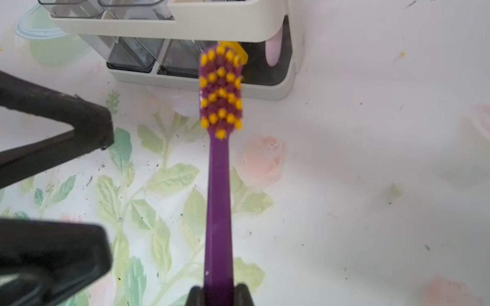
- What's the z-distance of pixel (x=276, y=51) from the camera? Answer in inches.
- Close to 9.7 in.
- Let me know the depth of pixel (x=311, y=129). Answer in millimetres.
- Depth: 252 mm.
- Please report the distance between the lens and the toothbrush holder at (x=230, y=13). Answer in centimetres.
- Estimated at 17.6 cm.
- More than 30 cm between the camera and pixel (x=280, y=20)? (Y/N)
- N
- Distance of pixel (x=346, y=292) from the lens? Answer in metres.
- The camera is 0.211 m from pixel (x=346, y=292).
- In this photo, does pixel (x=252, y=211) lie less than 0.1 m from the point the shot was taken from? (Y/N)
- N
